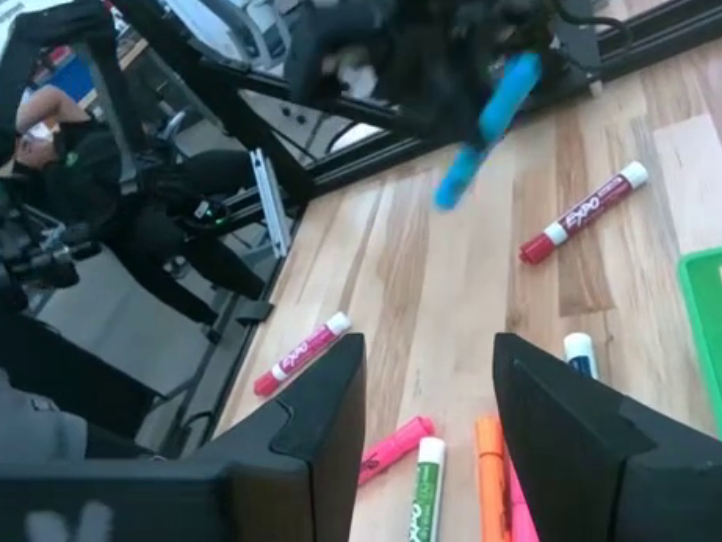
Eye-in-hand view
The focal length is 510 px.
Prompt: What vertical offset, in the gripper frame, lies between the orange marker at (489, 447) and the gripper's approach axis in inches?
Response: 6.9 in down

Prompt: Operator question: how far should I jog the arm left/right and up/down to center on the pink marker at (387, 450) in inches?
Response: 0.2 in to the left; 8.2 in down

Prompt: tool tip to the yellow-green marker at (426, 505), distance please
In inches, please.
Response: 10.2 in

Prompt: If the end effector travels 4.8 in straight along where it's pointed, does it stop short of the orange marker at (489, 447)?
Response: yes

Prompt: Along the gripper's forward direction, how far do the fingertips have left to the pink marker at (387, 450) in inches?
Response: 8.2 in

Prompt: How much do the fingers need to go left or right to get in line with the orange marker at (489, 447) in inches?
Response: 2.4 in to the right

